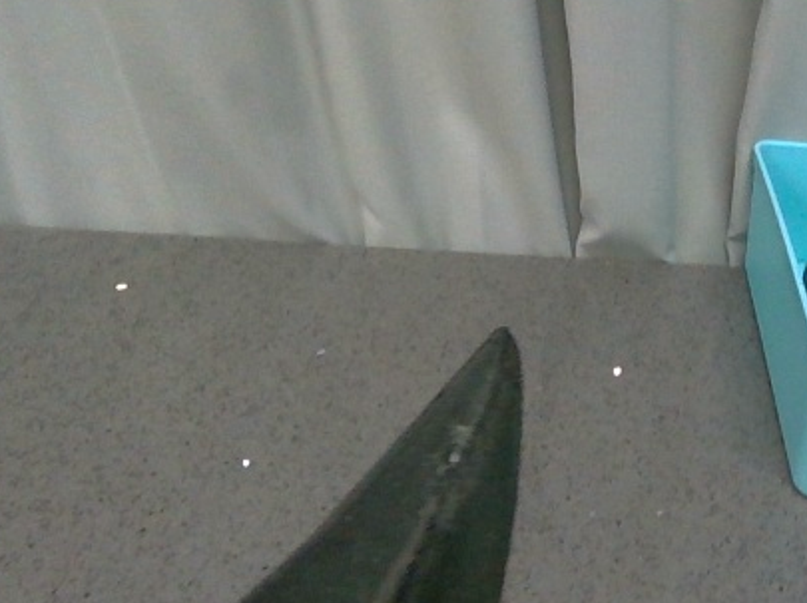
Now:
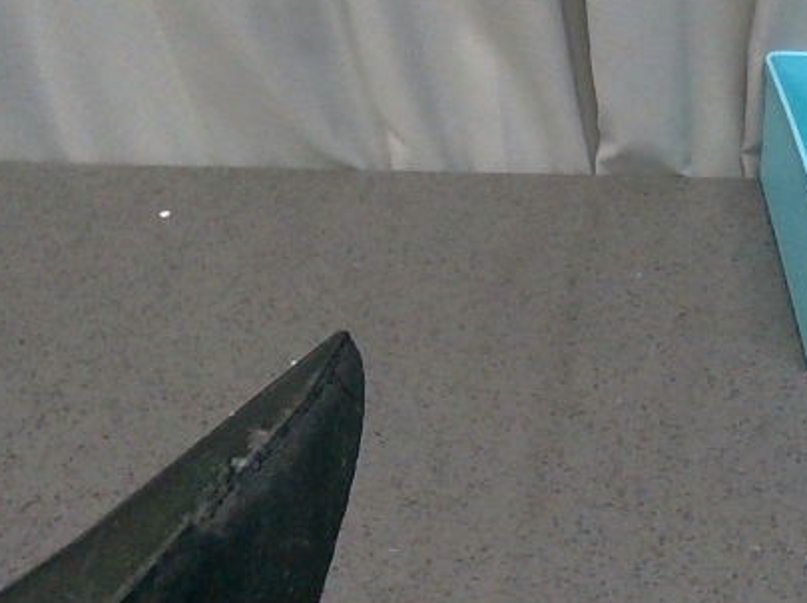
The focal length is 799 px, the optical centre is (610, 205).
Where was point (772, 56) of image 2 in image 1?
[760, 145]
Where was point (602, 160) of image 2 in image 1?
[583, 243]
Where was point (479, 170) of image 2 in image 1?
[455, 248]
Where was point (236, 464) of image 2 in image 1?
on the gripper
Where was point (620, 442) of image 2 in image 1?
[592, 564]
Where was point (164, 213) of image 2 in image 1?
[120, 286]
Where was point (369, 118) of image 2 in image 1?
[344, 192]
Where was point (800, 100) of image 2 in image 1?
[787, 190]
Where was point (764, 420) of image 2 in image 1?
[745, 541]
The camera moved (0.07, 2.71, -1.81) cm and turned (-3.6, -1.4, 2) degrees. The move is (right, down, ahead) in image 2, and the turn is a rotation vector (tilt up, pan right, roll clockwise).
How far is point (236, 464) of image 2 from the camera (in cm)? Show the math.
In image 1: it moves with the camera, so can't triangulate
Depth ≈ 7.3 cm
